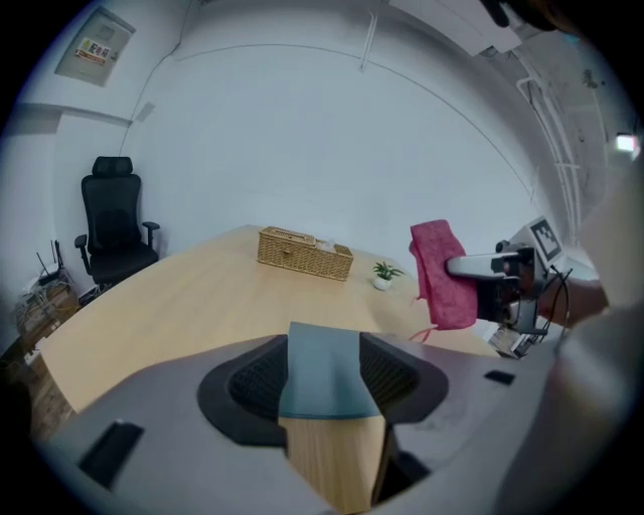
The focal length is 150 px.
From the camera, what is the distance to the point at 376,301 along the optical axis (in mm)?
432

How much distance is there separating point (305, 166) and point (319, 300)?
877 mm

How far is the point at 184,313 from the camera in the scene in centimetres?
20.6

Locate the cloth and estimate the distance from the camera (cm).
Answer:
[440,274], 17.1 cm

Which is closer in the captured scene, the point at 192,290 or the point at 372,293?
the point at 192,290

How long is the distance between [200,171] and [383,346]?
55.07 inches

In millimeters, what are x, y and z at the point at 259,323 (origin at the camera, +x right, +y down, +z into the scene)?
(-114, 118, 249)

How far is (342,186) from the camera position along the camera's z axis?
3.069 feet

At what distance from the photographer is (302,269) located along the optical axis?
48.5 centimetres

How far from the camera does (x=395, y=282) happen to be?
62.5 cm

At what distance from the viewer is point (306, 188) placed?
36.84 inches

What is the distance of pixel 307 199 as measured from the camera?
0.96 m

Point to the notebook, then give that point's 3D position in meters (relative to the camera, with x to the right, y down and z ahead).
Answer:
(322, 367), at (0.000, 0.159, 0.192)

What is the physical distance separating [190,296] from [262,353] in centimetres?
30.0

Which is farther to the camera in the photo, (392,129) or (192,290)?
(392,129)

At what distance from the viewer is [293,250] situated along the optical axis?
1.517 ft

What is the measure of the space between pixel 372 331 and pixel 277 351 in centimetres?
28.6

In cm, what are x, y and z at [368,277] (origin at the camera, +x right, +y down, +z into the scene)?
(19.2, 7.9, 60.5)

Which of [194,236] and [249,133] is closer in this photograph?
[249,133]
